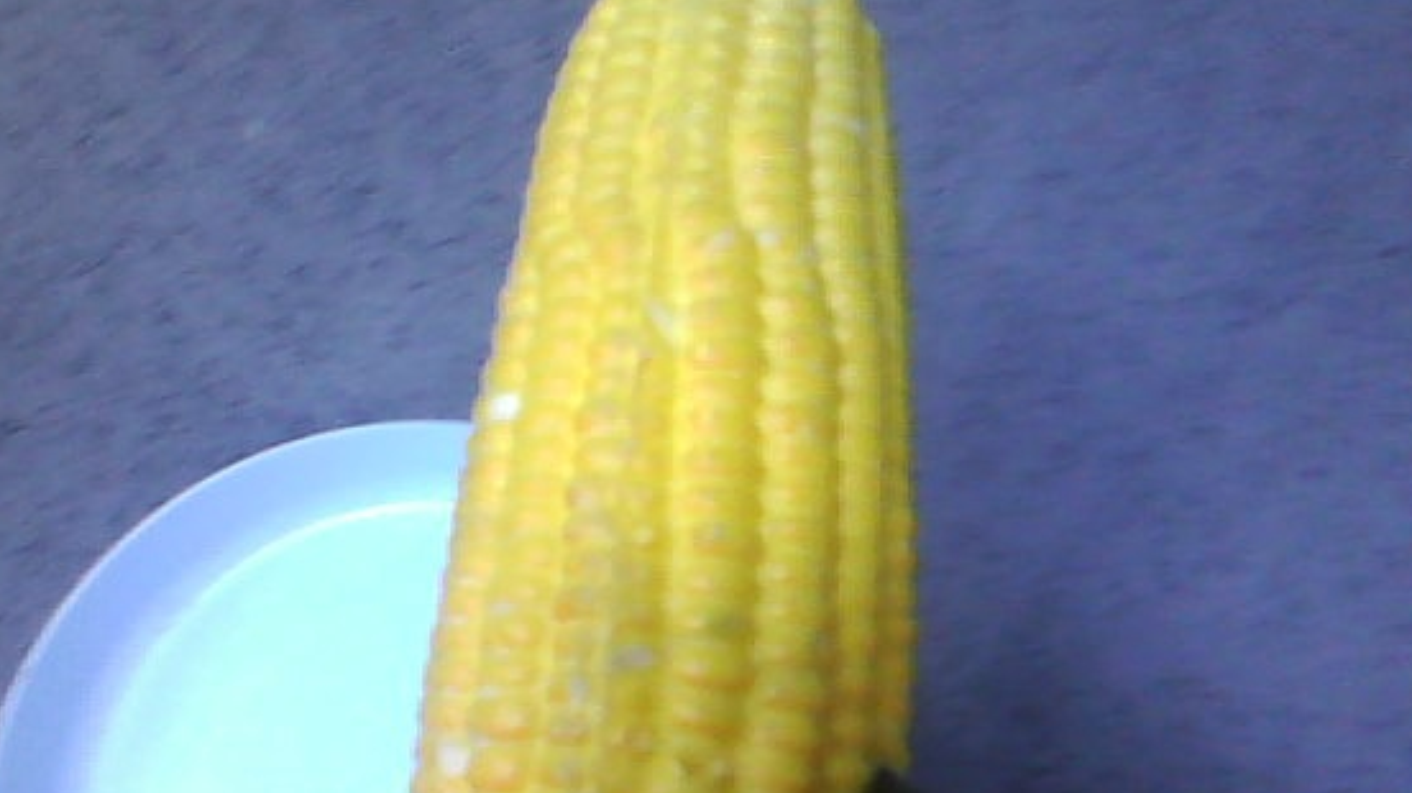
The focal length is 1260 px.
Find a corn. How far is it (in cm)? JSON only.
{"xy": [668, 668], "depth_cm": 9.9}
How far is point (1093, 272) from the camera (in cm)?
31.2
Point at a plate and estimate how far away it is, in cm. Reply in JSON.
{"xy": [208, 717], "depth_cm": 28.9}
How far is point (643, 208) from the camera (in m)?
0.117
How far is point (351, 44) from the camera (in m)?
0.355
